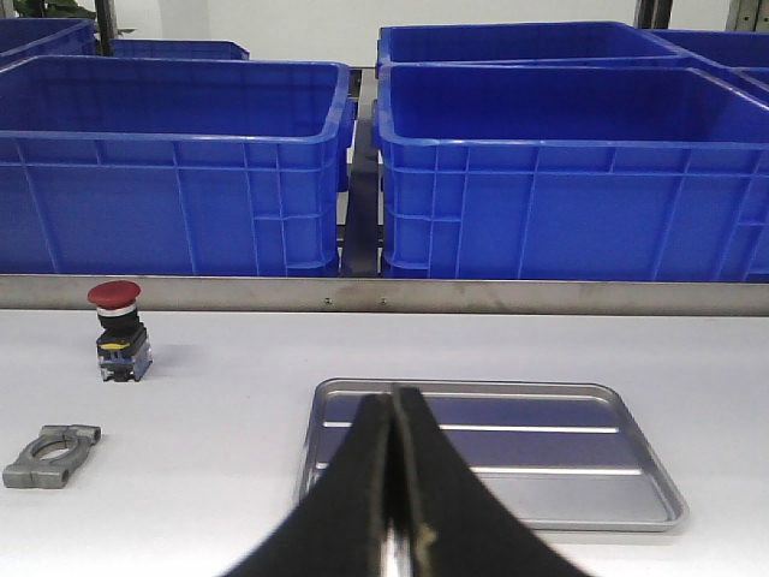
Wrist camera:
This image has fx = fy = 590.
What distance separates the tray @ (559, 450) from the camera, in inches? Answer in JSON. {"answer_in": 16.2}
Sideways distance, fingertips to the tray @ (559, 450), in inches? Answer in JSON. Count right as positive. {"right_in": 4.7}
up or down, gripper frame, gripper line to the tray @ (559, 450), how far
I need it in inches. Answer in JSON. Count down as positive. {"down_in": 7.4}
